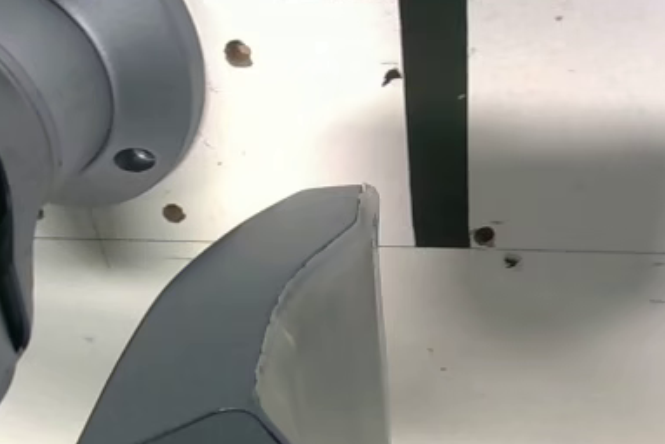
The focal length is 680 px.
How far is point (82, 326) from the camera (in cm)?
30.0
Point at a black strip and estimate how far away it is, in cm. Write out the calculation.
Position in the image: (439, 46)
Edges: (403, 43), (467, 40)
Size in pixels = √((467 − 403)² + (43 − 40)²) = 64 px
True size ≈ 1.9 cm
Distance from the camera = focal length × true size ÷ size in pixels = 680 × 1.9 ÷ 64 = 20.2 cm
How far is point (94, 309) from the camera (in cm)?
29.3
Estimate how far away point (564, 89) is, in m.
0.207
